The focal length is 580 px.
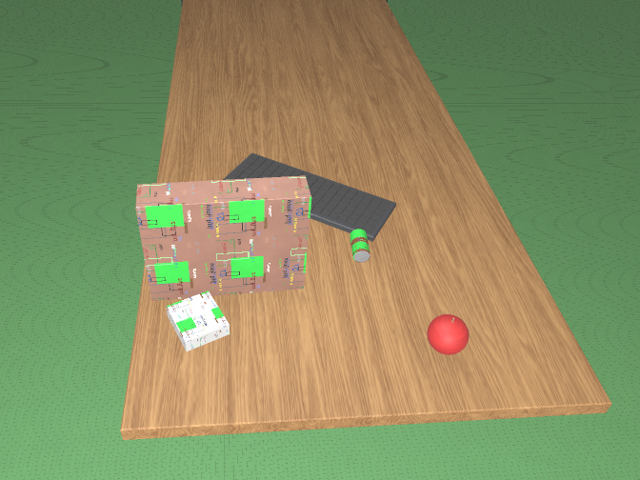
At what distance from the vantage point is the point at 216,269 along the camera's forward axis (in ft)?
3.188

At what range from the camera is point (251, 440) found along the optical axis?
1.549 meters

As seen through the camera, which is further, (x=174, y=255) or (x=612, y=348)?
(x=612, y=348)

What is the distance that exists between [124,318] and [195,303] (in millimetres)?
960

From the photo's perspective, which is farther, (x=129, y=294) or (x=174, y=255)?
(x=129, y=294)

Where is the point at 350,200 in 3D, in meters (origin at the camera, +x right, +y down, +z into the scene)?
(0.065, -0.084, 1.225)

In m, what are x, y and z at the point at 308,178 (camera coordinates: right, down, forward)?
(-0.027, -0.136, 1.275)

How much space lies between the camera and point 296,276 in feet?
3.349

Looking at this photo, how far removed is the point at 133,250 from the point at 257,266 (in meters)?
1.206

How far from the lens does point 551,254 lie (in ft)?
7.258

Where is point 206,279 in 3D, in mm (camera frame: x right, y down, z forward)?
(-196, 68, 984)

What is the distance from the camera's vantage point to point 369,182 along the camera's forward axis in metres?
1.306

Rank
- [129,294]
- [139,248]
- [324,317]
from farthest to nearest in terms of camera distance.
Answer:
[139,248], [129,294], [324,317]

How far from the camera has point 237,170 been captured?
4.179ft

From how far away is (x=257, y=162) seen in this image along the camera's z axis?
1.301 metres

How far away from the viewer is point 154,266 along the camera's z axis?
3.088ft

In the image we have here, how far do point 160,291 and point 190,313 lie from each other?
0.079 metres

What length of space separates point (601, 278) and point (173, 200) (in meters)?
1.780

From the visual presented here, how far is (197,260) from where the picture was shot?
37.42 inches

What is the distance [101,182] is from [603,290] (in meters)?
1.955

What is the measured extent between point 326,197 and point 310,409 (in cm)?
49.7

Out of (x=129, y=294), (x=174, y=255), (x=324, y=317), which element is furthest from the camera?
(x=129, y=294)
